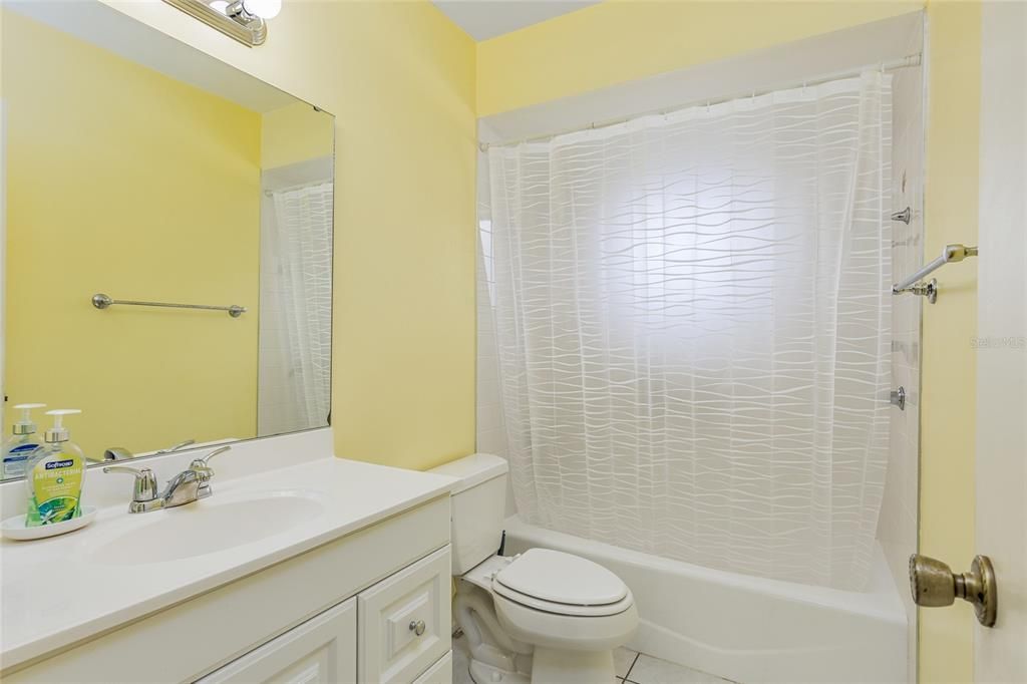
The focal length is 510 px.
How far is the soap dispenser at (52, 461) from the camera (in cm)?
89.4
